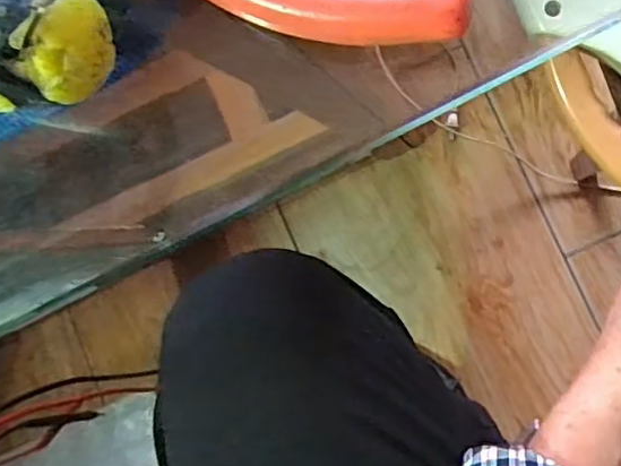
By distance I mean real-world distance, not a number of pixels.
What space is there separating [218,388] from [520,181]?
1.601 feet

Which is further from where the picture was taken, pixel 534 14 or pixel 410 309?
pixel 410 309

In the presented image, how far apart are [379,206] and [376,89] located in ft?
0.450

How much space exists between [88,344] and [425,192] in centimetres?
41.5

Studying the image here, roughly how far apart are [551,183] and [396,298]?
225 mm

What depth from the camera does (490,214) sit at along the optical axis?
2.444 ft

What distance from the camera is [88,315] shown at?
0.817 meters

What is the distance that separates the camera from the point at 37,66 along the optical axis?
0.444ft

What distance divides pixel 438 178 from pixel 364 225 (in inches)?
4.05

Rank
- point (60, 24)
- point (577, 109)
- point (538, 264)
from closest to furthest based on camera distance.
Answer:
point (60, 24) < point (577, 109) < point (538, 264)

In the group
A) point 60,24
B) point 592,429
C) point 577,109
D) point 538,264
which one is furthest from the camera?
point 538,264

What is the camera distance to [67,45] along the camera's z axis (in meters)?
0.136

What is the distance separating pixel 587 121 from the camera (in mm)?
359

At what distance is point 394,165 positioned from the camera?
764 millimetres

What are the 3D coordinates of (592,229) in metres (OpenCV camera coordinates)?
(0.328, -0.002, 0.711)

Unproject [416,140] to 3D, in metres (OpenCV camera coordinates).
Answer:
(0.129, -0.109, 0.757)

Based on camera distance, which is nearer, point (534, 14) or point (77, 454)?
point (534, 14)

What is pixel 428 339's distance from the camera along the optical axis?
2.454 ft

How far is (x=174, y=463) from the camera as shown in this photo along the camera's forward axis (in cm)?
37.8

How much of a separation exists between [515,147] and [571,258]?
0.479 ft

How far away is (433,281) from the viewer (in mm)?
752

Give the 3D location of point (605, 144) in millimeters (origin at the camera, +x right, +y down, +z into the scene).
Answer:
(176, -51, 357)

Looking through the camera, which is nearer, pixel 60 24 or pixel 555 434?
pixel 60 24
